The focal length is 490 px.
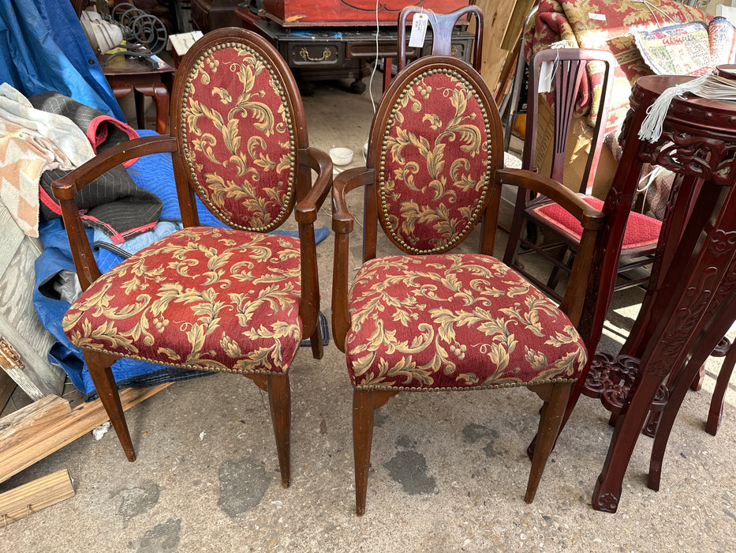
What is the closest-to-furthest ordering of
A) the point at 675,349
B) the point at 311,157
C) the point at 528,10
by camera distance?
the point at 675,349, the point at 311,157, the point at 528,10

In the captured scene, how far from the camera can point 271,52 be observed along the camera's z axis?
4.46 feet

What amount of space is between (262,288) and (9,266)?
884 millimetres

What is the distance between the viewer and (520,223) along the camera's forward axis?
6.17 ft

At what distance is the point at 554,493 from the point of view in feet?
4.56

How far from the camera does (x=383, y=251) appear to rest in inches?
95.0

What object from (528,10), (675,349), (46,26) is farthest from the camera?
(528,10)

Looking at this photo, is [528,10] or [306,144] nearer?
[306,144]

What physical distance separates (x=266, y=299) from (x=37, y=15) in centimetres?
196

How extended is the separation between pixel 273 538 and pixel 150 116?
3610 mm

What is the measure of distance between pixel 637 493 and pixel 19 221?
2.04m

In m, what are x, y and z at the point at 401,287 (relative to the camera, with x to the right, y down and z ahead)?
(0.09, 0.03, 1.25)

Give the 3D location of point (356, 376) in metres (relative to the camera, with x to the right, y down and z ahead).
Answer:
(-0.02, 0.22, 1.08)

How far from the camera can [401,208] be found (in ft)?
4.69

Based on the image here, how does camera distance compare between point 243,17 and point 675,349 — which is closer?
point 675,349

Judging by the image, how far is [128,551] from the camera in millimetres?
1205

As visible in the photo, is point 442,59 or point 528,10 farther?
point 528,10

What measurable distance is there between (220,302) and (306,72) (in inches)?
152

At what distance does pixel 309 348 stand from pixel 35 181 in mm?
1064

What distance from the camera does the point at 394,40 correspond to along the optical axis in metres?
3.02

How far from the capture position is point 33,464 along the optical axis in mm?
1394

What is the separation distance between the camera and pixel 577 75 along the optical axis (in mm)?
1833

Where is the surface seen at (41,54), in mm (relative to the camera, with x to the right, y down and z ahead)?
(-1476, -1000, 2229)
